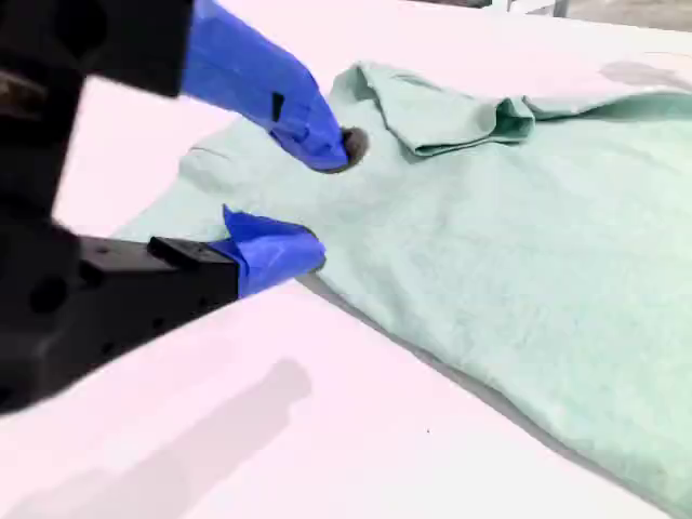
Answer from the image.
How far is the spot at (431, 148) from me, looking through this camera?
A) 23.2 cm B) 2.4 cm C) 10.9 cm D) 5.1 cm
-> A
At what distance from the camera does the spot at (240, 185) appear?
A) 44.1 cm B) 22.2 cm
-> B
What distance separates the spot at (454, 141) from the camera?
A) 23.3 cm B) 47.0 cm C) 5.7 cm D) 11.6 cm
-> A
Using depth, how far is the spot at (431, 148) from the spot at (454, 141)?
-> 1.2 cm.
